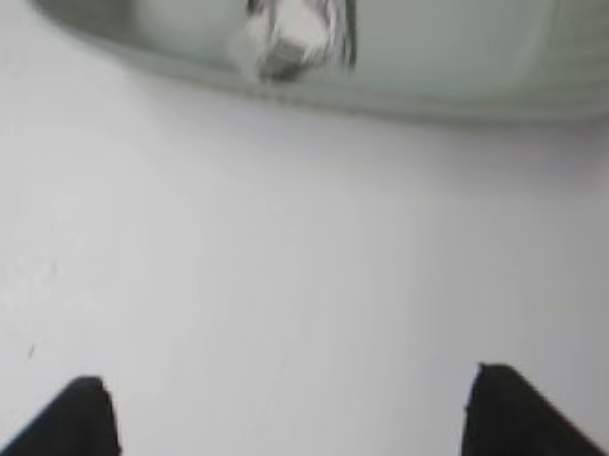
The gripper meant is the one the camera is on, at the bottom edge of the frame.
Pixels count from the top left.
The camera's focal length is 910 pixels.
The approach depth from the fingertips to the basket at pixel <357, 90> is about 228 mm.
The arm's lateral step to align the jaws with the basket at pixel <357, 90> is 27 mm right.
